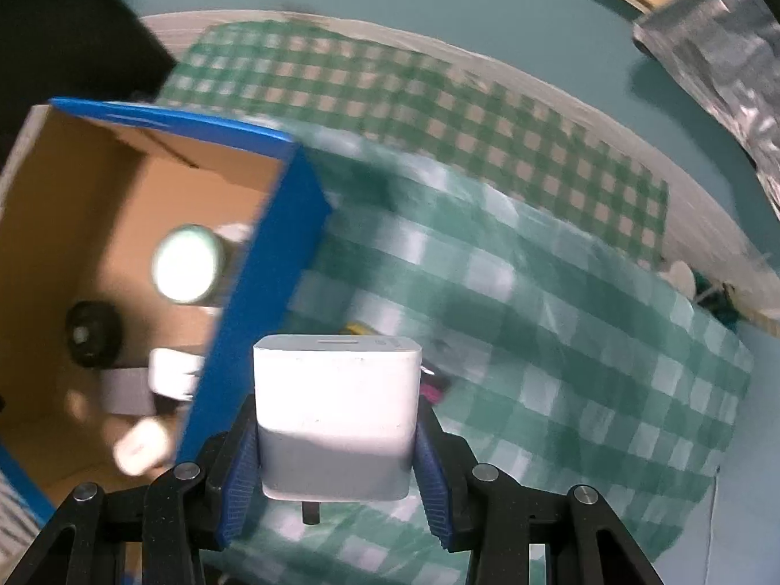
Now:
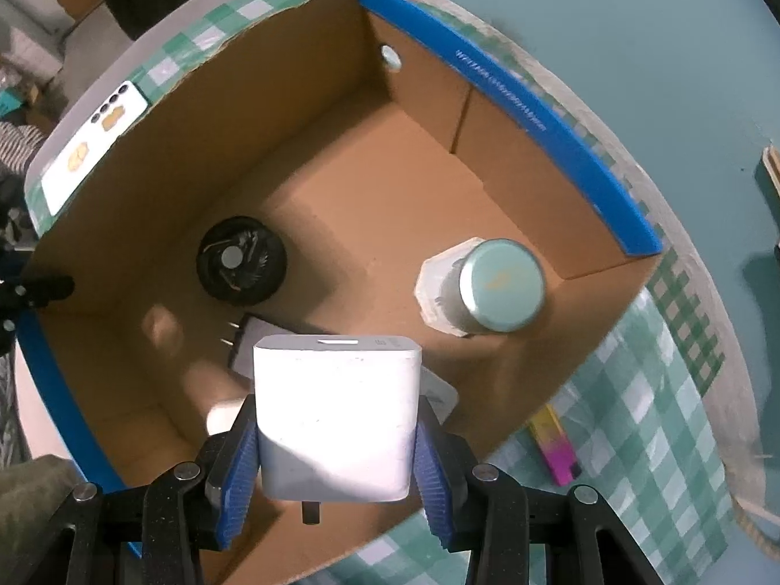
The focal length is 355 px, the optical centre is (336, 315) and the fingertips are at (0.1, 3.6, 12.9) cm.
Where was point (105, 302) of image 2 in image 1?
[43, 404]
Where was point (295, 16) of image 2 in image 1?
[40, 145]
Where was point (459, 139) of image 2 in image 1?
[186, 158]
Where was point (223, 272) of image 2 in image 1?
[78, 348]
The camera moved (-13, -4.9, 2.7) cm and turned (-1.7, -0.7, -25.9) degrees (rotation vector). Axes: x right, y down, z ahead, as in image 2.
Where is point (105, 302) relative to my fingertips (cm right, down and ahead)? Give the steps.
Match in image 1: (43, 404)
Lens distortion: too large to triangulate
Estimated depth ≈ 24.3 cm
Right of the camera ≈ -18.7 cm
Down from the camera ≈ -1.0 cm
Offset = (right, down, depth) - fingertips = (-18.7, -1.0, 24.3) - (0.1, 3.6, 12.9) = (-18.8, -4.6, 11.4) cm
Between the fingers? no
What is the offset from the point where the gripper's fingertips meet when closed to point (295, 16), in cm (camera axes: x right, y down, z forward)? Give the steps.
Match in image 1: (40, 145)
Lens distortion: too large to triangulate
Estimated depth ≈ 14.4 cm
Right of the camera ≈ -2.3 cm
Down from the camera ≈ -16.7 cm
Offset = (right, down, depth) - fingertips = (-2.3, -16.7, 14.4) - (0.1, 3.6, 12.9) = (-2.4, -20.3, 1.5) cm
Between the fingers? no
